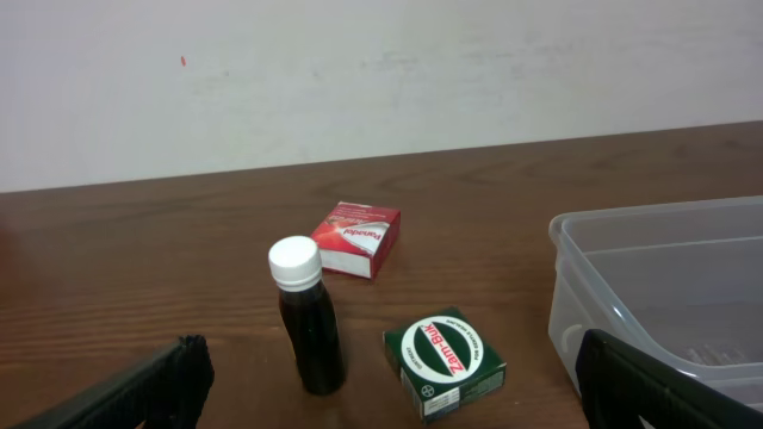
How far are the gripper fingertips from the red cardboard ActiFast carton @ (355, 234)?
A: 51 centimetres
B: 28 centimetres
B
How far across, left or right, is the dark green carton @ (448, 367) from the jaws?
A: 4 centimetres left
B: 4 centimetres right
B
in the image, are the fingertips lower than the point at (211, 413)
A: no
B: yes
A
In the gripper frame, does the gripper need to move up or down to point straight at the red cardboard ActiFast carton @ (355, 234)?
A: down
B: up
A
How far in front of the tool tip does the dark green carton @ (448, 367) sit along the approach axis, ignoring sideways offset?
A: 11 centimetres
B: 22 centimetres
A
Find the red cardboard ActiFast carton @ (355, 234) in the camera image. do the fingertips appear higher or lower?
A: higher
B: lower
B
